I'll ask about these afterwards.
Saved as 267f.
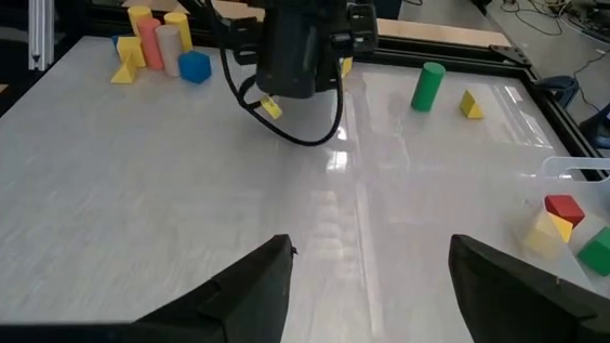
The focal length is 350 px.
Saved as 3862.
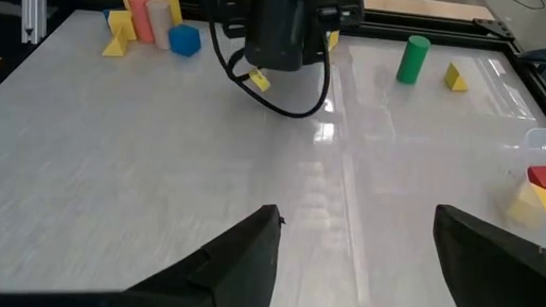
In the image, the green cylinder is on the right.
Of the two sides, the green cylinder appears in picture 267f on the right.
